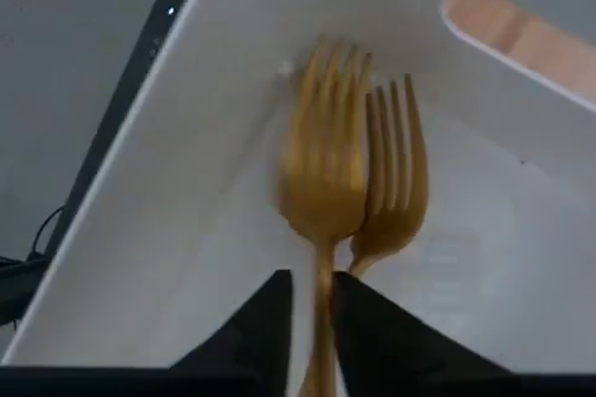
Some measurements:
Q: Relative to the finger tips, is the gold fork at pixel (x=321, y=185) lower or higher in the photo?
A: higher
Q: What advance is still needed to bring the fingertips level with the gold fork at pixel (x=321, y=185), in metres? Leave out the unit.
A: 0.018
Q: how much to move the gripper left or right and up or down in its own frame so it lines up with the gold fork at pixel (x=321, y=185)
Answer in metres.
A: right 0.002, then up 0.025
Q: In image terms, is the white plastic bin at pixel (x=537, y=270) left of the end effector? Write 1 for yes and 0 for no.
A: 0
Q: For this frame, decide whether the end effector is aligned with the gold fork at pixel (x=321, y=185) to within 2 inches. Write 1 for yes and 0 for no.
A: 1
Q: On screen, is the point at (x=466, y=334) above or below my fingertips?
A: below
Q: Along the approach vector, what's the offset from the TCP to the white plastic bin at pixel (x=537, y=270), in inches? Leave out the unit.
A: 1.3
